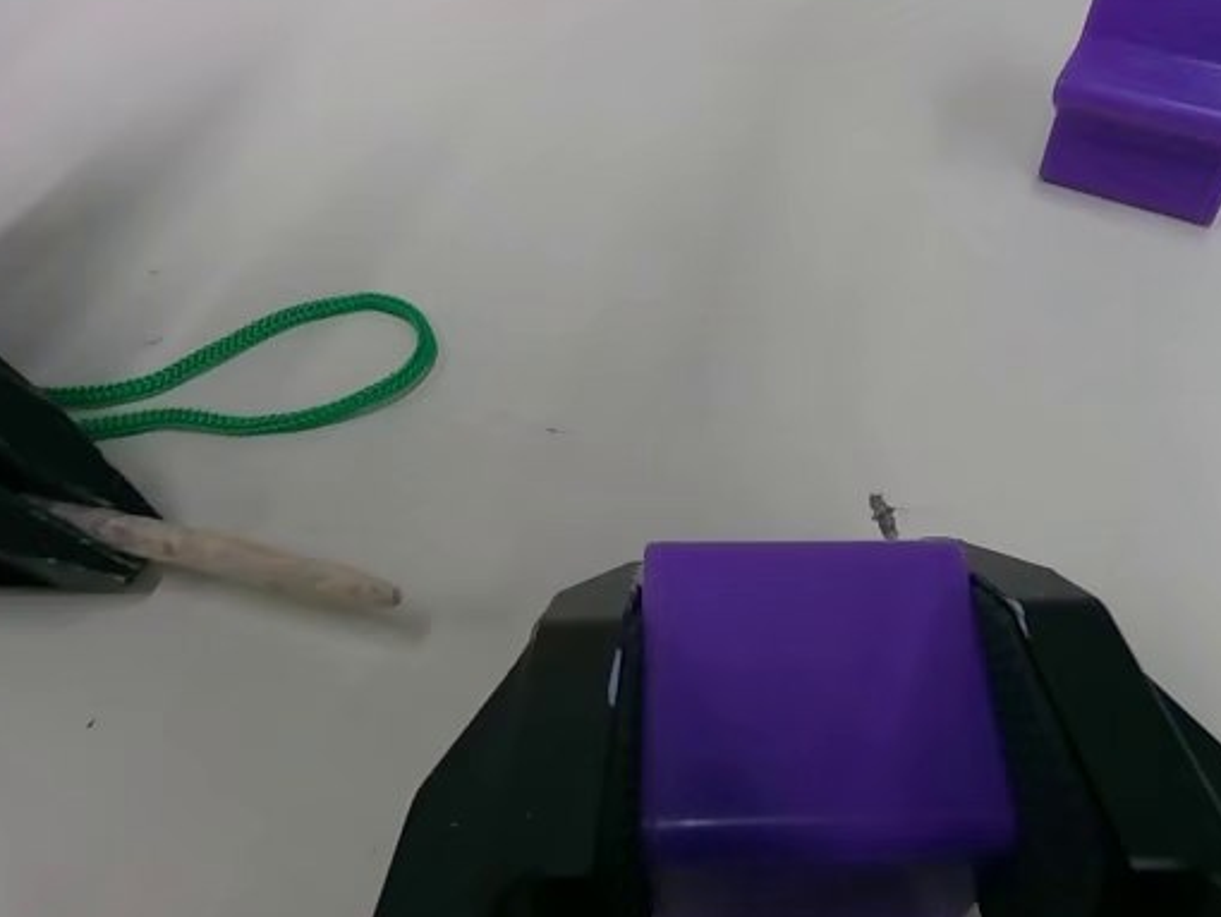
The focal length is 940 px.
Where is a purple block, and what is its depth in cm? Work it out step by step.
Position in the image: (824, 776)
Endpoints: (644, 744), (996, 740)
Span in pixels = sqrt((996 - 644)^2 + (744 - 740)^2) = 352 px
Physical span: about 2.7 cm
Depth = focal length * physical span / span in pixels = 940 * 2.7 / 352 = 7.2 cm
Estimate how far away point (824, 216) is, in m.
0.173
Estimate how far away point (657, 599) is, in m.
0.081
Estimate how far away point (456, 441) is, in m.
0.138
